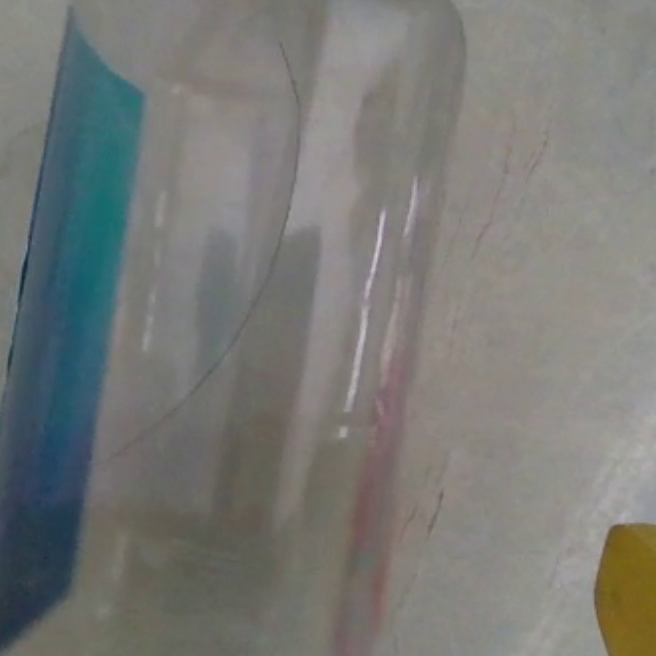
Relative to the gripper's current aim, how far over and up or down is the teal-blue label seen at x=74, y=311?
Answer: left: 1.0 in, up: 1.1 in
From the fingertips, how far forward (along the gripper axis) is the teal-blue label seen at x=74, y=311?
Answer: 0.6 in
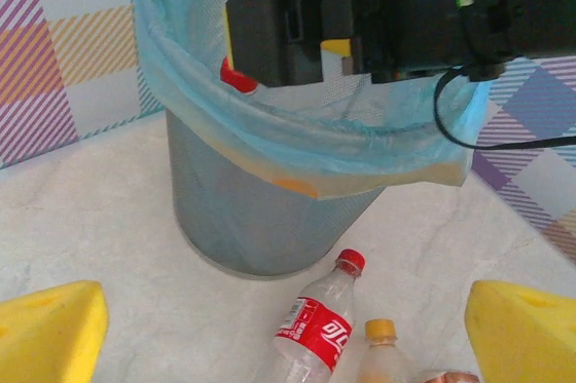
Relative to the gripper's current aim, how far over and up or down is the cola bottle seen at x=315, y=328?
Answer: right: 1.2 in, down: 9.5 in
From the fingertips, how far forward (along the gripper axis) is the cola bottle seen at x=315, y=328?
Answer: 7.7 in
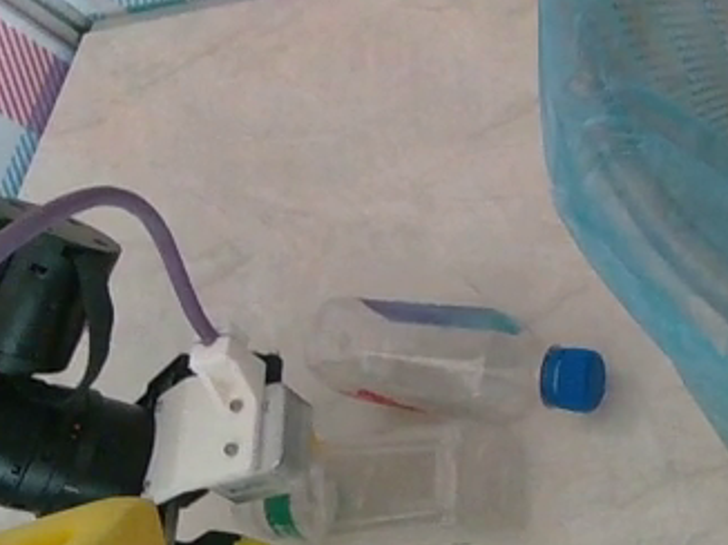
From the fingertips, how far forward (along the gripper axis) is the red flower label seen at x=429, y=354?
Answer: 12.1 in
